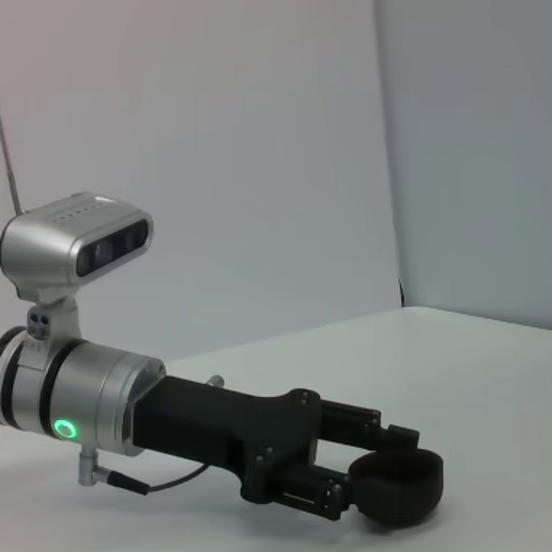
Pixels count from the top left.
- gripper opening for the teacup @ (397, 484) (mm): 50
